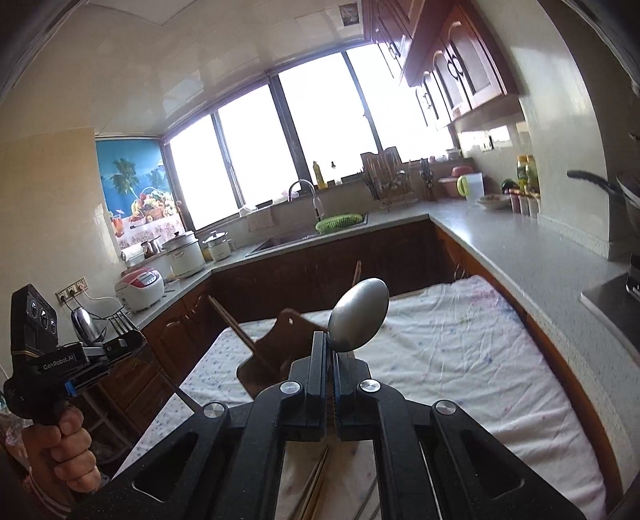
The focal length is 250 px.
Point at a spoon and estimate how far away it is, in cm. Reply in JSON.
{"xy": [359, 316], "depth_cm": 9.8}
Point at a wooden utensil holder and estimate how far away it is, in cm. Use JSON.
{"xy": [280, 352], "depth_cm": 31.6}
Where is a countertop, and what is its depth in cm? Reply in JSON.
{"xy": [532, 260], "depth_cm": 41.4}
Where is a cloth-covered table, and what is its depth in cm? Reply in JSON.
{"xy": [460, 360], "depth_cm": 33.4}
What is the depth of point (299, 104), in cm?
159.4
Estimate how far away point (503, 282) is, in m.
0.421
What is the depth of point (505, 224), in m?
0.672
